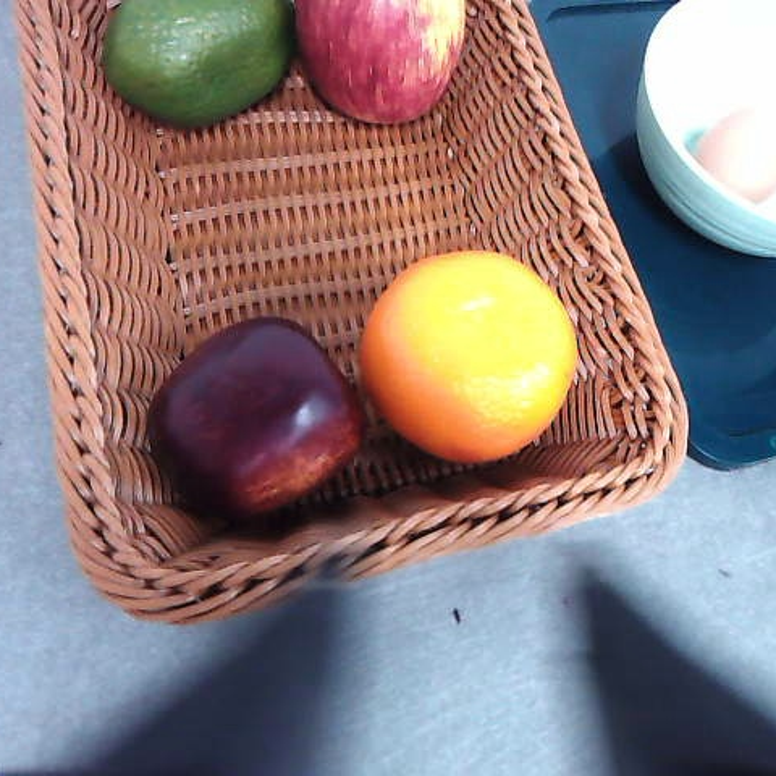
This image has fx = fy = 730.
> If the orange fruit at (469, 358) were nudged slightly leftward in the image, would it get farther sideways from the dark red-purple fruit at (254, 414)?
no
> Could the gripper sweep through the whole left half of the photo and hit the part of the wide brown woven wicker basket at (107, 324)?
yes
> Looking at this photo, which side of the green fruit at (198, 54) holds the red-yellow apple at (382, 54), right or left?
right
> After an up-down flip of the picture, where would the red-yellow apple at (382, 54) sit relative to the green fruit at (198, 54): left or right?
right
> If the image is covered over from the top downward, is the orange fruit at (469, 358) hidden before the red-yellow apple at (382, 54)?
no
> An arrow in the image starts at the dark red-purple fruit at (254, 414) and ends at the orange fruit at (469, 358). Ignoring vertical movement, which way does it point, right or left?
right
